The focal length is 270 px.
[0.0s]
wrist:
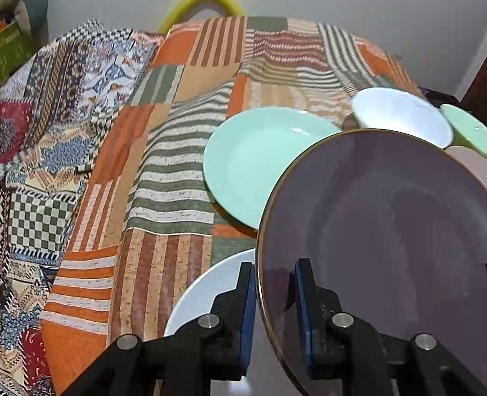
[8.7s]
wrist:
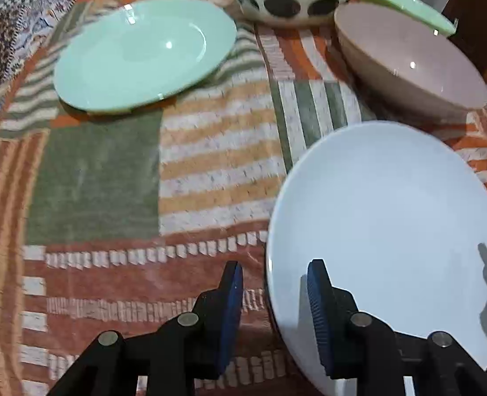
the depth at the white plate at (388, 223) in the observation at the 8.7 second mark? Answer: Estimated at 14.6 cm.
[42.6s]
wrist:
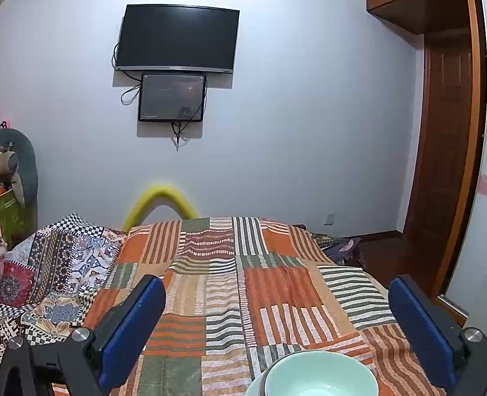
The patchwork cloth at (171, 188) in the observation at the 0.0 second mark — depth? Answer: Approximately 28.1 cm.
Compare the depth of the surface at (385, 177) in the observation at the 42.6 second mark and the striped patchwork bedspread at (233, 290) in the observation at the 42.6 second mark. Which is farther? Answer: I'd go with the surface at (385, 177) in the observation at the 42.6 second mark.
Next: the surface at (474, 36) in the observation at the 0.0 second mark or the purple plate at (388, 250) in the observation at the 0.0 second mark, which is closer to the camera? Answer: The purple plate at (388, 250) in the observation at the 0.0 second mark sits closer.
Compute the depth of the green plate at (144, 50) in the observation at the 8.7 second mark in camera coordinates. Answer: Roughly 22.6 cm.
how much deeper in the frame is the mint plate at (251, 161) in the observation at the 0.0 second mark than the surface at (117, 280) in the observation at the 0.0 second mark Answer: About 8.1 cm.
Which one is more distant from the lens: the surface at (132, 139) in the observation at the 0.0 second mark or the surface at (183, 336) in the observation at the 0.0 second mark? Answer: The surface at (132, 139) in the observation at the 0.0 second mark, I'd say.
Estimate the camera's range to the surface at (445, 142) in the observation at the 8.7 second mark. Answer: Roughly 18.1 cm from the viewpoint.
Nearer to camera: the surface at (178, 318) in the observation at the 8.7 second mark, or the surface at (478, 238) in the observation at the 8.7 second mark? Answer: Should be the surface at (178, 318) in the observation at the 8.7 second mark.
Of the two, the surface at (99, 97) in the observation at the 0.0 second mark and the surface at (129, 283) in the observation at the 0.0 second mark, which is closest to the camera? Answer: The surface at (129, 283) in the observation at the 0.0 second mark is closer.
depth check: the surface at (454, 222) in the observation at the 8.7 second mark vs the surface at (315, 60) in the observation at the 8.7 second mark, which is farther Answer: Looks like the surface at (315, 60) in the observation at the 8.7 second mark.
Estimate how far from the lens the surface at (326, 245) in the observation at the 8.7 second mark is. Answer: About 13.4 cm.
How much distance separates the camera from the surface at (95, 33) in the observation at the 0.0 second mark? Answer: Estimated at 59.8 cm.
